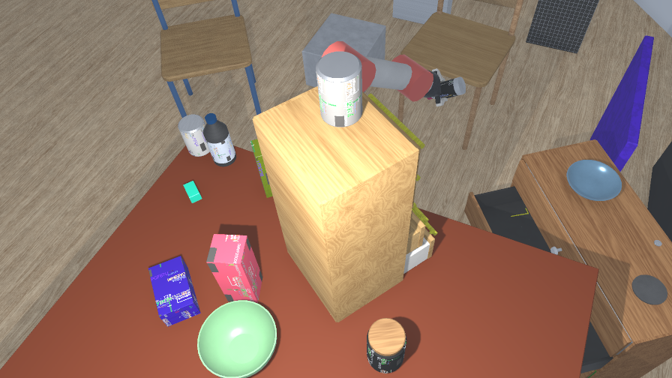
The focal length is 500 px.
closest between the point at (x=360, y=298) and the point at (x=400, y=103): point at (x=360, y=298)
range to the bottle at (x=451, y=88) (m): 1.39
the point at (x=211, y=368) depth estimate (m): 1.06
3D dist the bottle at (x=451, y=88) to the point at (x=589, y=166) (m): 0.61
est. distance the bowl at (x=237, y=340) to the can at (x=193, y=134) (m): 0.59
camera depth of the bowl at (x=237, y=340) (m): 1.15
